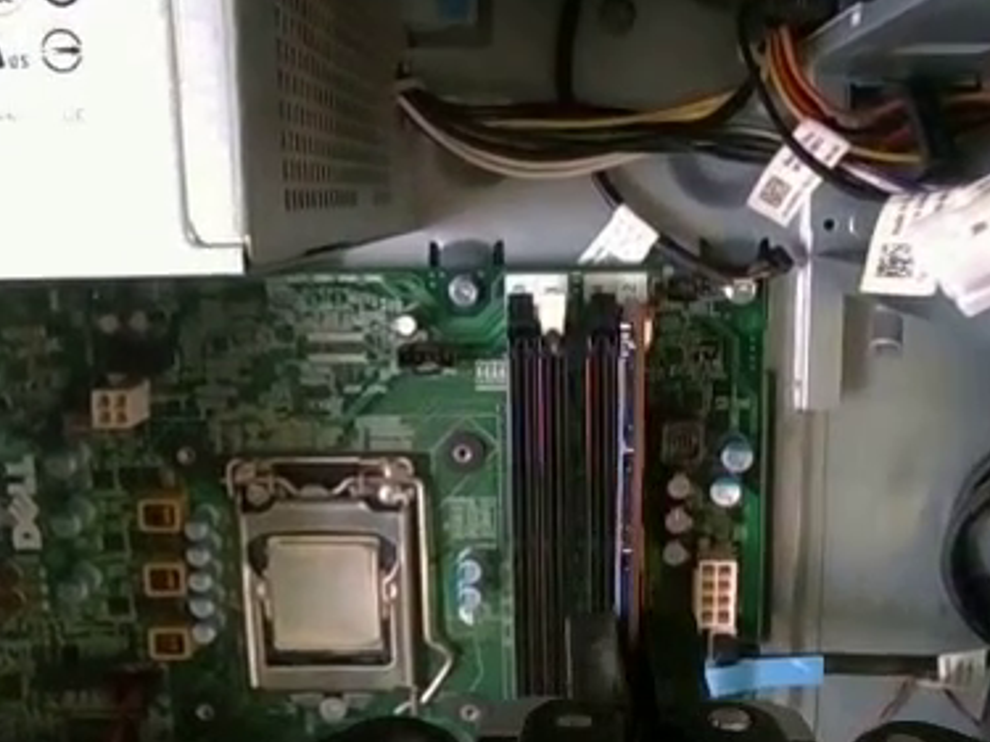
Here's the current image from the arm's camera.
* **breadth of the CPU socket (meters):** 0.051
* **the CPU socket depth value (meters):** 0.280
